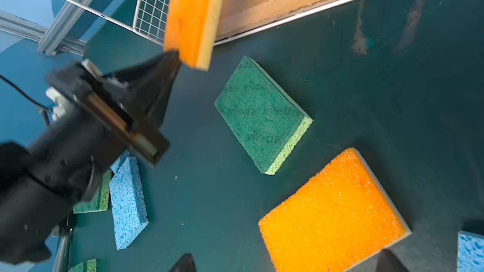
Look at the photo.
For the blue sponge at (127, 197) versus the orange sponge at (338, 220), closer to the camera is the orange sponge.
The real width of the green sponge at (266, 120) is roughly 7.2 centimeters.
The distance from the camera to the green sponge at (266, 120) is 27.1 centimeters.
